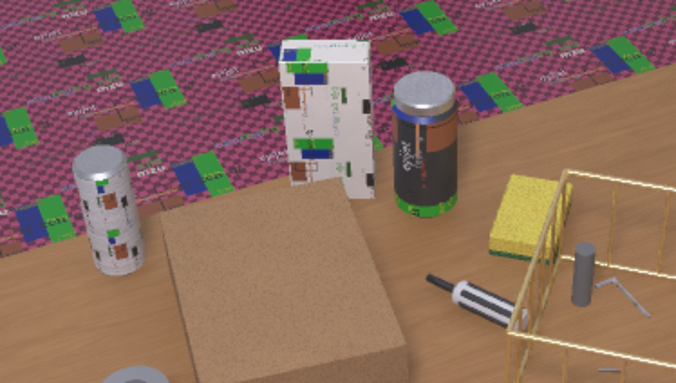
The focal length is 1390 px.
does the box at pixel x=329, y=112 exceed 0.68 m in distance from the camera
yes

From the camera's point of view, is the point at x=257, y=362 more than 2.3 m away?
no

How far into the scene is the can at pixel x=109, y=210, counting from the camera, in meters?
1.36 m

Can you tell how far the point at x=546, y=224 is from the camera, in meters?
1.27 m

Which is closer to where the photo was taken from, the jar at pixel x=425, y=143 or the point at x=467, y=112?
the jar at pixel x=425, y=143

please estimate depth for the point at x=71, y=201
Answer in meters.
2.80 m

